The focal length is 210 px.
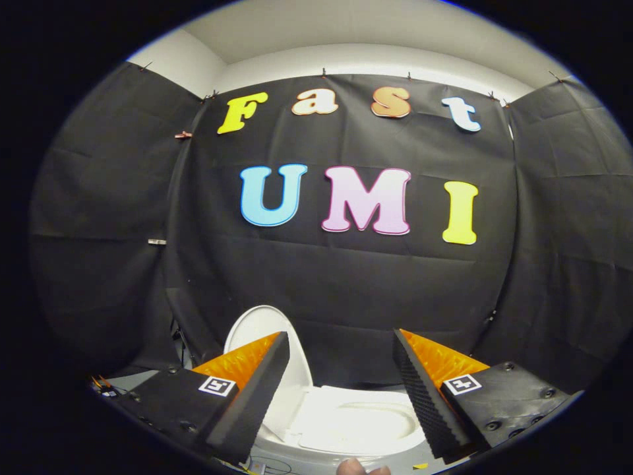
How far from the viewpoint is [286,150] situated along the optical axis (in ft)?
3.134

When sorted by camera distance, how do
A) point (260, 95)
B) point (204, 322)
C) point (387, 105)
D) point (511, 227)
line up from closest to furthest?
point (511, 227), point (387, 105), point (260, 95), point (204, 322)

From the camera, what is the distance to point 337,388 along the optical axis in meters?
0.609

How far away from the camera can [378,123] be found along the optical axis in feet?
2.783

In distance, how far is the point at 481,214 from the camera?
0.736 metres

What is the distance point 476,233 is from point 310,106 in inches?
43.42

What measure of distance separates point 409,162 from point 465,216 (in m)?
0.372

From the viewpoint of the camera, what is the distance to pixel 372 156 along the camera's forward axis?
0.859m

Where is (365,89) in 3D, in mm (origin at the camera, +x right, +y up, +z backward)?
(228, 935, -858)

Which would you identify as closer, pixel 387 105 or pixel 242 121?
pixel 387 105

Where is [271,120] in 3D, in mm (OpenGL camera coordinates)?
(-267, 729, -976)

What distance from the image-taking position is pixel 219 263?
1059 millimetres

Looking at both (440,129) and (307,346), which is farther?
(307,346)

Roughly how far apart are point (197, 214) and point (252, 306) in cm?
65.9

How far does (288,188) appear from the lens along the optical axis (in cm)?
95.3

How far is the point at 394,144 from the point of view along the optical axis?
833 mm

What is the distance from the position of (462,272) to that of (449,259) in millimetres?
99

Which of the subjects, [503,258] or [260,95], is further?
[260,95]

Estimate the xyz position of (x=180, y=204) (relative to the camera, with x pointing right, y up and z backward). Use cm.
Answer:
(-84.4, 22.9, -109.6)

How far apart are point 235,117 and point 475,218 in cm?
145.2

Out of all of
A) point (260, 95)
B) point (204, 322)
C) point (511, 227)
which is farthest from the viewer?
point (204, 322)

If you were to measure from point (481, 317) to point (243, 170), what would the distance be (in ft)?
4.861

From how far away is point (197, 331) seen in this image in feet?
3.625
